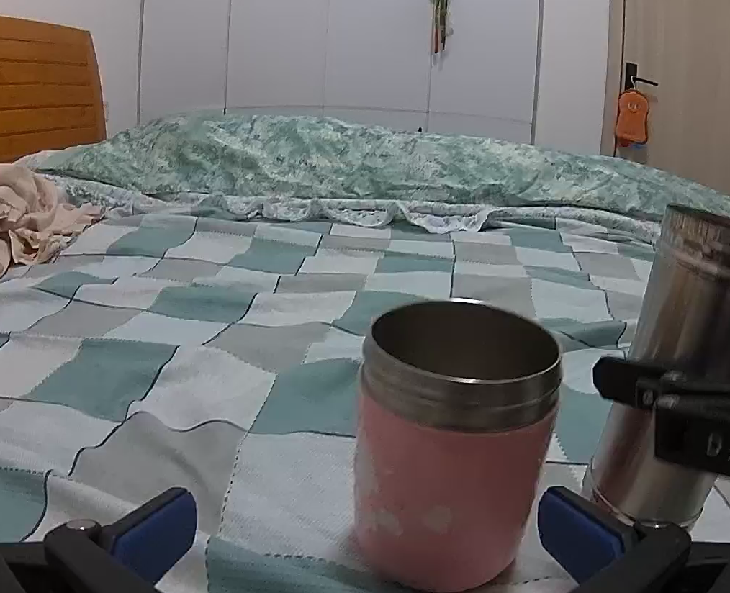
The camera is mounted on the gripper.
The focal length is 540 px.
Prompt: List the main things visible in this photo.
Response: Pink cup, metal cylinder, bedding, gripper parts, headboard, door

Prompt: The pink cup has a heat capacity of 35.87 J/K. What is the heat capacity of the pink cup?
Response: 35.87 J/K

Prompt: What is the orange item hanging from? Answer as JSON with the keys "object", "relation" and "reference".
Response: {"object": "orange item", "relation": "hanging from", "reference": "door handle"}

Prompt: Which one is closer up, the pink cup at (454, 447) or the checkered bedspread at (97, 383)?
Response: the pink cup

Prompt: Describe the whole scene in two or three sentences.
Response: A bed with a checkered cover fills most of the view, with an open pink container and a shiny metal cylinder on the near side. Blue-padded gripper fingers appear at the bottom edge, and another black gripper-like part reaches in from the right. Behind the bed are pale cabinet-like panels and a door with an orange item hanging from its handle.

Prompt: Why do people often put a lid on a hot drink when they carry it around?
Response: A lid helps keep the drink warm and stops it from spilling.

